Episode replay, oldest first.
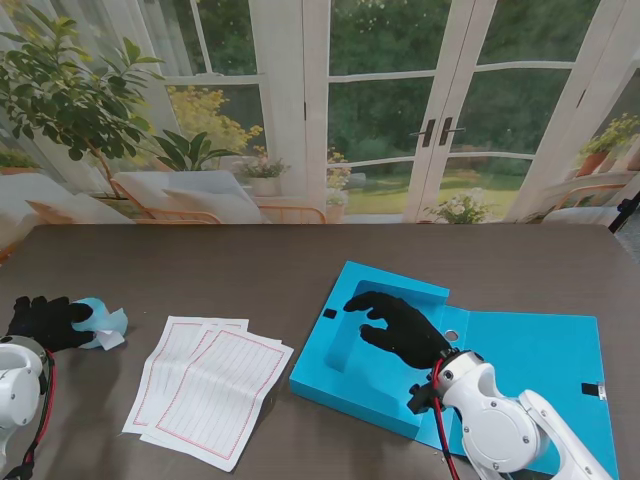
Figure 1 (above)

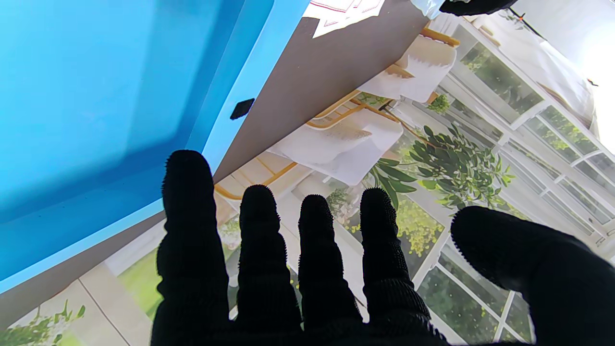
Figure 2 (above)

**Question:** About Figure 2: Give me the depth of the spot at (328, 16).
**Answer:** roughly 36.4 centimetres

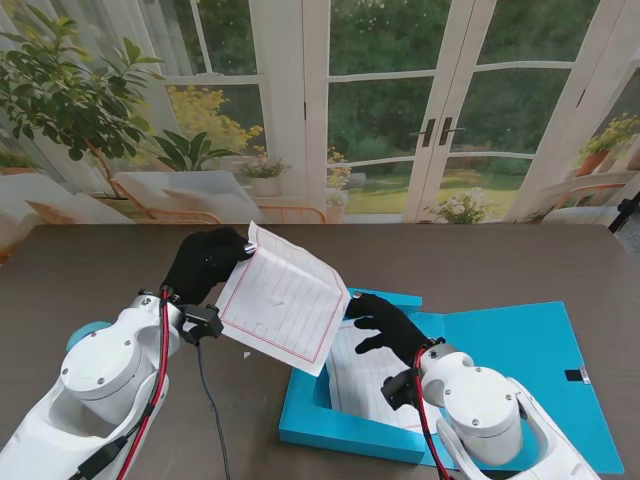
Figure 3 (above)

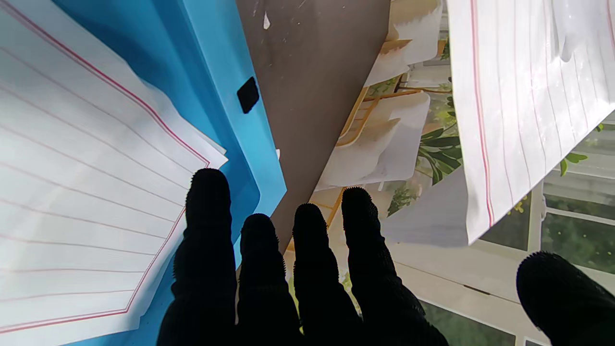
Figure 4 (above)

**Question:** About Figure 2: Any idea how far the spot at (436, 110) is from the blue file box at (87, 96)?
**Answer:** roughly 86.4 centimetres

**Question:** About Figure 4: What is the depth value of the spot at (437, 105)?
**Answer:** roughly 63.0 centimetres

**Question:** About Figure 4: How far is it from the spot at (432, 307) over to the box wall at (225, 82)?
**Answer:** roughly 47.6 centimetres

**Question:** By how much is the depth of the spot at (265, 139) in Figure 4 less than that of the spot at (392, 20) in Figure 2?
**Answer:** 29.9 centimetres

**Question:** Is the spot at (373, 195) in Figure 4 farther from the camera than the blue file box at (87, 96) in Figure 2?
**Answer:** yes

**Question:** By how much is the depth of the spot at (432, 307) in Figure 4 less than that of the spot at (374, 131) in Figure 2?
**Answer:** 27.2 centimetres

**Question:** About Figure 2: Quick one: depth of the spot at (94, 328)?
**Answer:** roughly 39.5 centimetres

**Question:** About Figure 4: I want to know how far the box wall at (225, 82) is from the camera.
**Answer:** roughly 20.3 centimetres

